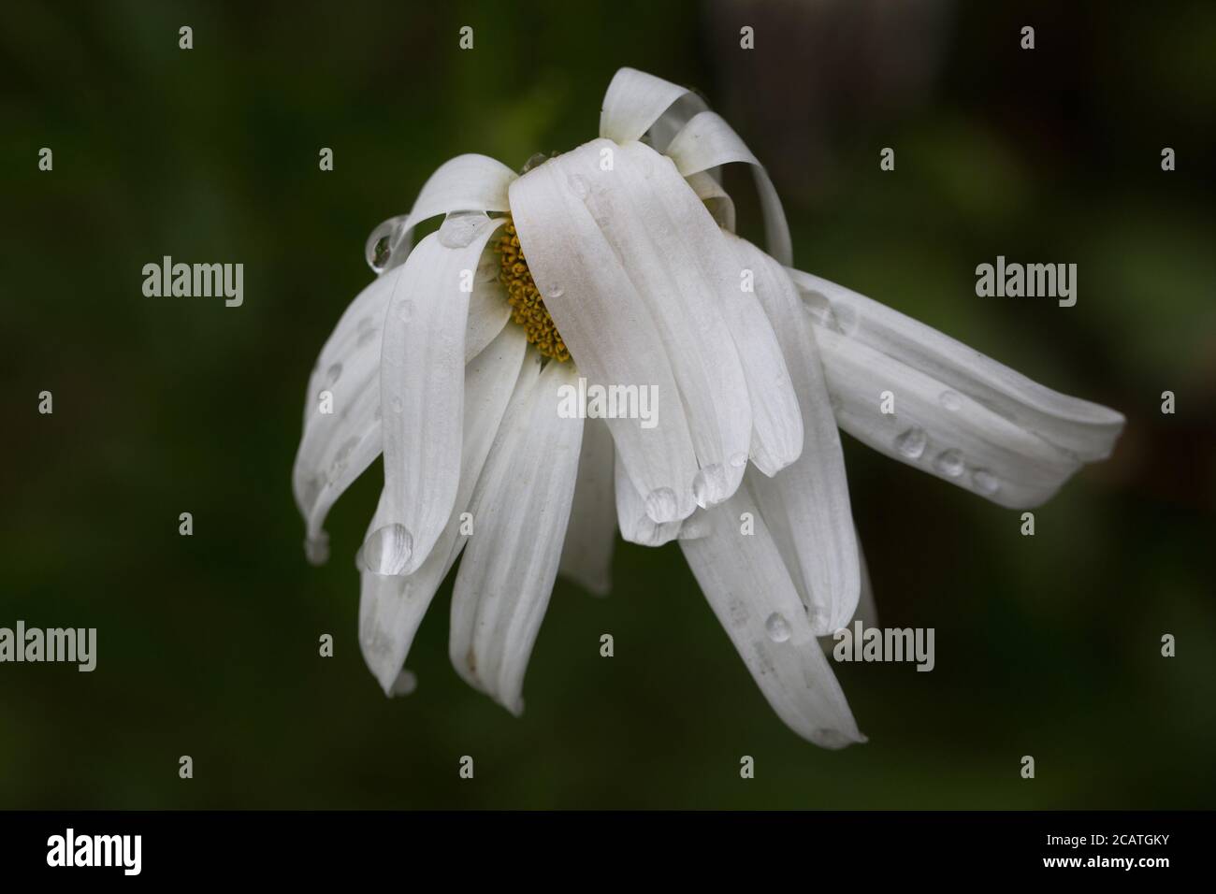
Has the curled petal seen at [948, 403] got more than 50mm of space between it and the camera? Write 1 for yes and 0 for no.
1

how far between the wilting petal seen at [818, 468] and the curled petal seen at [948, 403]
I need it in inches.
approx. 0.4in

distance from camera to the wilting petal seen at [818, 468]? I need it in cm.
approx. 11.3cm

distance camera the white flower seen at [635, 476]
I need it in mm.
approx. 109mm

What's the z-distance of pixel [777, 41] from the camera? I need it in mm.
approx. 166mm

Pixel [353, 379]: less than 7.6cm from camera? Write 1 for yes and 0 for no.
0

